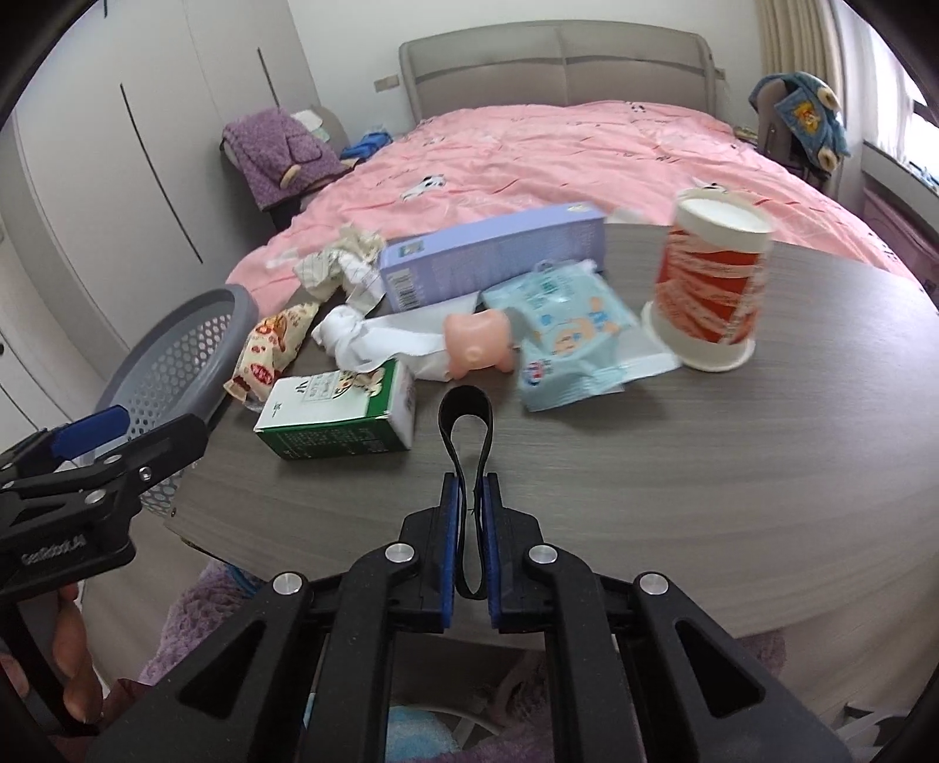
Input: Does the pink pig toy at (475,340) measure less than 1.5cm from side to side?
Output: Nope
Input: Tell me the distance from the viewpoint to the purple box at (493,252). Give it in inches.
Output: The depth is 8.2in.
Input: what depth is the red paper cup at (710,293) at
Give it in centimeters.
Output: Estimated at 13.7cm.
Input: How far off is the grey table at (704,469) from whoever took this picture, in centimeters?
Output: Roughly 13.3cm from the viewpoint.
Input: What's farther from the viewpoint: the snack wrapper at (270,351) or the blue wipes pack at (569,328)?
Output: It's the snack wrapper.
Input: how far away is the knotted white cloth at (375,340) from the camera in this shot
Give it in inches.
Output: It's roughly 7.5in from the lens.
